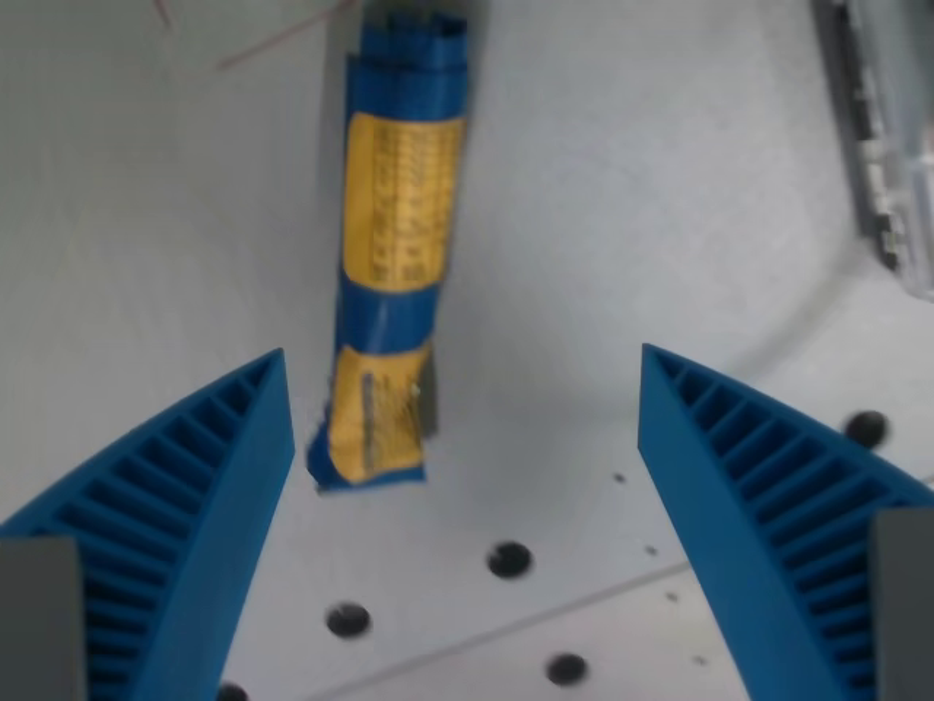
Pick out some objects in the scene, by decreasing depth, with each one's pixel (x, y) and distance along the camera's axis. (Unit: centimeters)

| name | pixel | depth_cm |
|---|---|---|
| clear plastic case | [895, 38] | 25.4 |
| blue and yellow wrapper | [407, 82] | 23.4 |

